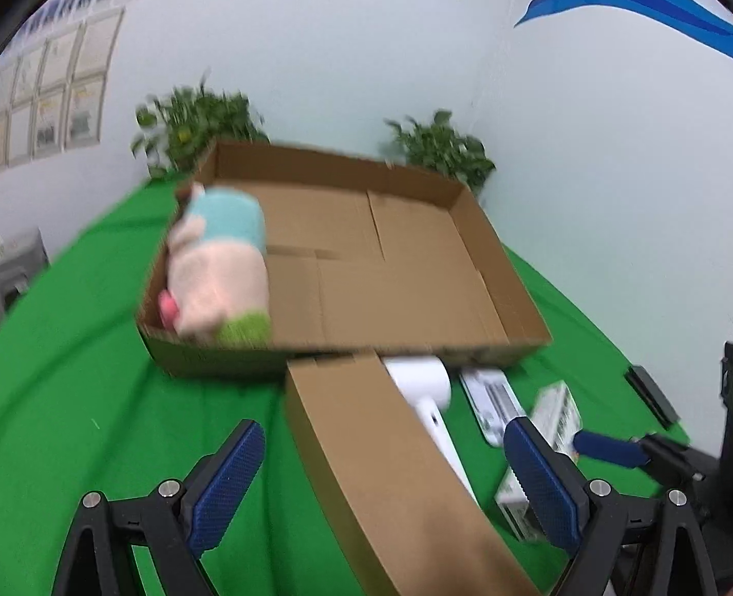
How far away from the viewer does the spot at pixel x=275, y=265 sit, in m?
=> 0.38
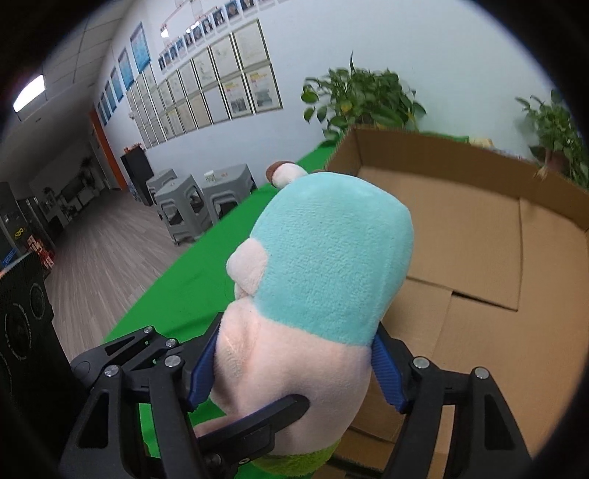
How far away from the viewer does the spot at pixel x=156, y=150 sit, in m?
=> 2.14
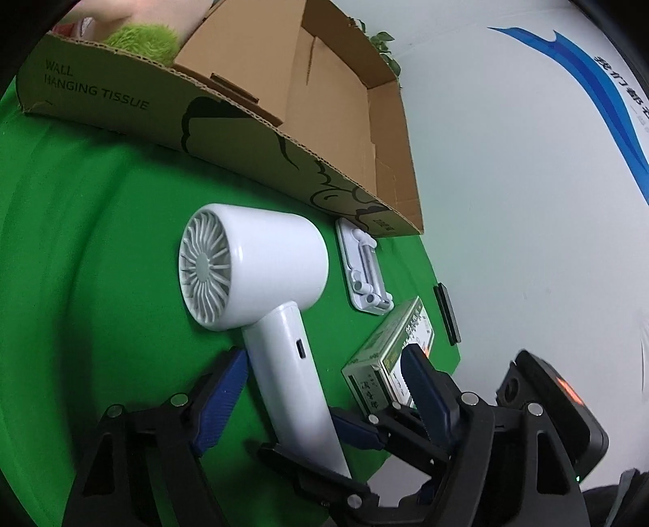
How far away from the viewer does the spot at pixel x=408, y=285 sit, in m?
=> 0.45
